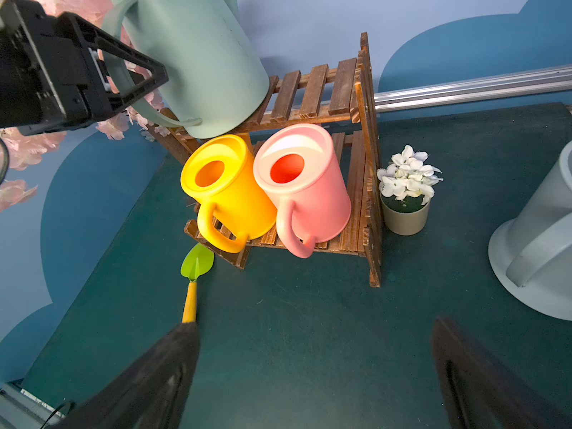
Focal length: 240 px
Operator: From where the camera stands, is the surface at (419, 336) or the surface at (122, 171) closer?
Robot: The surface at (419, 336)
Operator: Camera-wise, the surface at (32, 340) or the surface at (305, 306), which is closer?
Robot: The surface at (305, 306)
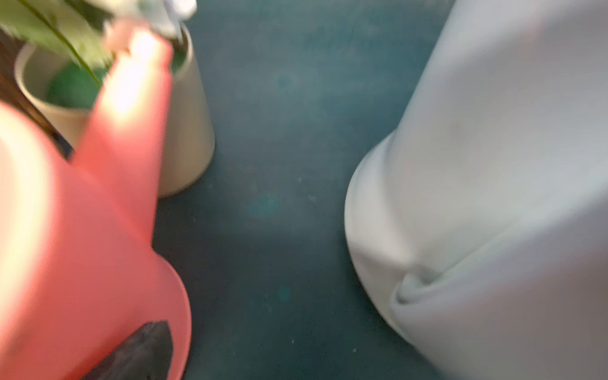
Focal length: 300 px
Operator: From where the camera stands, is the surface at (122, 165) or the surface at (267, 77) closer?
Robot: The surface at (122, 165)
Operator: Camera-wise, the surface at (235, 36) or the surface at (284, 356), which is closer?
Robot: The surface at (284, 356)
